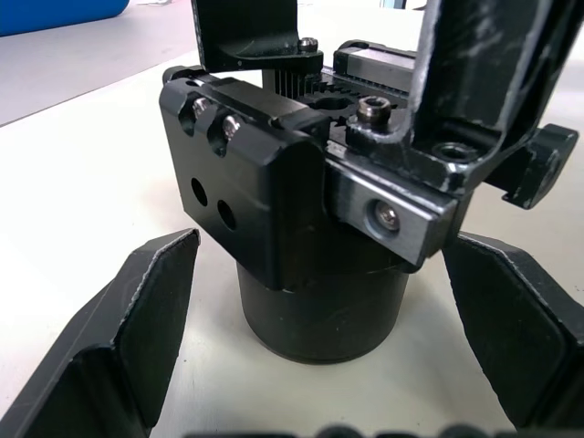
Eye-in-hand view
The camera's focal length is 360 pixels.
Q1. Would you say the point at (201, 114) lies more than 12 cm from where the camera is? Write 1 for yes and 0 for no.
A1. 0

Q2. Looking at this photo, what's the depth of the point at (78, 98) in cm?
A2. 23 cm

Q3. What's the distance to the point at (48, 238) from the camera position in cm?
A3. 12 cm

